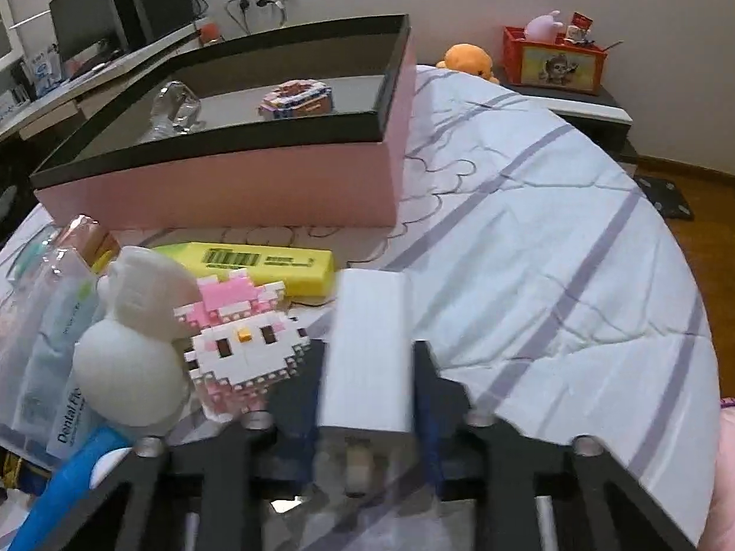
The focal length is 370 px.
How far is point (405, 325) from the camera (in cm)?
10.5
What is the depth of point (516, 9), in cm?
96.1
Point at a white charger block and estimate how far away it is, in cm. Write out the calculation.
Pixel: (368, 356)
Edges: (325, 352), (411, 359)
Apparent size = √((411 - 325)² + (359 - 352)²) = 86 px
Physical size ≈ 2.4 cm
Depth = focal length × physical size / apparent size = 370 × 2.4 / 86 = 10.3 cm
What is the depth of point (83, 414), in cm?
10.5
